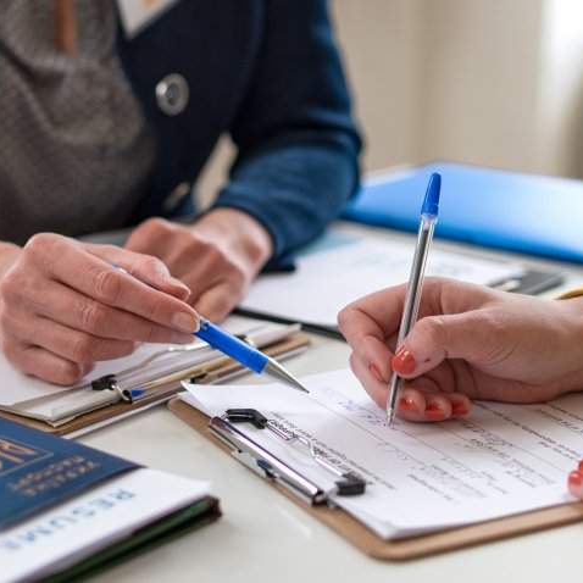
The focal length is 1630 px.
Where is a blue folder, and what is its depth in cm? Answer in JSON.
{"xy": [533, 210], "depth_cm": 140.0}
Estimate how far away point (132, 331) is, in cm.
98.1
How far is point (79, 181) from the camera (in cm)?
138.9
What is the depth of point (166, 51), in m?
1.39
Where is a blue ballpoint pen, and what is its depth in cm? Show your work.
Location: (415, 279)
Opposite edges: (386, 423), (437, 172)
Apparent size = √((437 - 386)² + (423 - 172)²) = 256 px
True size ≈ 14.5 cm
Distance = focal length × true size / apparent size = 1630 × 14.5 / 256 = 92.3 cm
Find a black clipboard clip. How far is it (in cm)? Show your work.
Location: (276, 464)
Opposite edges: (210, 418), (355, 495)
Apparent size = √((355 - 210)² + (495 - 418)²) = 164 px
True size ≈ 8.8 cm
Distance = focal length × true size / apparent size = 1630 × 8.8 / 164 = 87.5 cm
